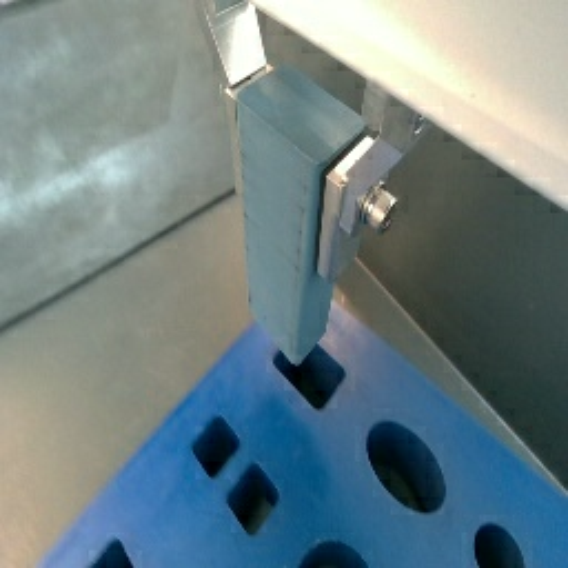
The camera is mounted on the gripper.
Pick the farther one: pixel x=447, y=526 or pixel x=251, y=413. Answer in a sentence.
=> Pixel x=251, y=413 is farther.
Pick the farther one: pixel x=540, y=509 or pixel x=220, y=345. Answer in a sentence.
=> Pixel x=220, y=345 is farther.
Pick the farther one: pixel x=553, y=433 or pixel x=198, y=498. Answer in a sentence.
=> Pixel x=553, y=433 is farther.
Along the viewing direction, how far away is pixel x=231, y=495? Answer in a sentence.
=> Pixel x=231, y=495 sits about 7.7 inches away.
Give the 3D distance separating pixel x=220, y=345 and pixel x=553, y=433. Tell me briefly.
=> Just about 9.7 inches.
what is distance between pixel x=231, y=495 and pixel x=251, y=413
Answer in a sentence.
=> It comes to 1.4 inches.
